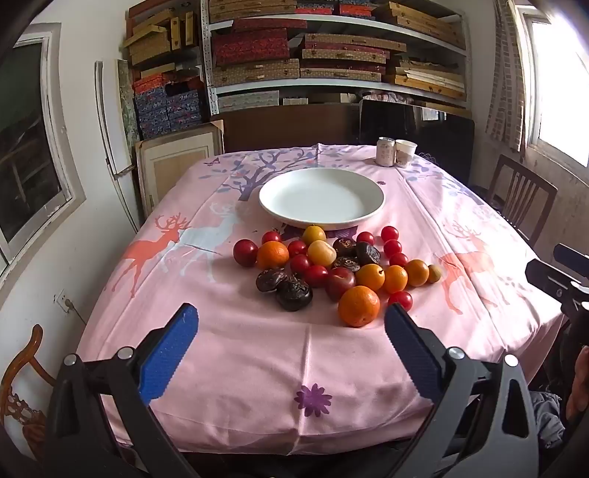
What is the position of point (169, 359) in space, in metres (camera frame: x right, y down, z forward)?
(-0.050, 0.049, 0.072)

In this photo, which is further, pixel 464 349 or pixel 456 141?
pixel 456 141

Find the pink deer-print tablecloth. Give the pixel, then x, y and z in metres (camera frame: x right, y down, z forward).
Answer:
(256,353), at (-0.040, 0.122, 0.217)

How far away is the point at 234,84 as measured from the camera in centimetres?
115.1

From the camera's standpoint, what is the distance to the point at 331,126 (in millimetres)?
1325

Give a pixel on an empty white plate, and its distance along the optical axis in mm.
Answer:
(321, 196), 502 mm

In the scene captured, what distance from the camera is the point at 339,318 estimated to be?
254 millimetres

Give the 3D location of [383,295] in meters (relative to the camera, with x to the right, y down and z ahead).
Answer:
(0.116, 0.073, 0.275)

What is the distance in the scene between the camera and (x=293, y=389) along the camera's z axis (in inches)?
7.14

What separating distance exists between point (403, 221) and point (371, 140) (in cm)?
108.4

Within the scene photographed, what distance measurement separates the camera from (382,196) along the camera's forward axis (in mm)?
430

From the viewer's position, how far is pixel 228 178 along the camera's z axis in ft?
2.093

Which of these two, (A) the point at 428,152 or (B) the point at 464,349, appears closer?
(B) the point at 464,349

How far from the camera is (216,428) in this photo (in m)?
0.148

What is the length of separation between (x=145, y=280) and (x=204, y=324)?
0.458 ft

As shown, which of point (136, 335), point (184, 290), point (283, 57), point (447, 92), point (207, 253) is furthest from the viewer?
point (447, 92)

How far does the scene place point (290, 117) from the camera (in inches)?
50.89

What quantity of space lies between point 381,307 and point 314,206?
268mm

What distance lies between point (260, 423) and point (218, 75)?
157.0 centimetres
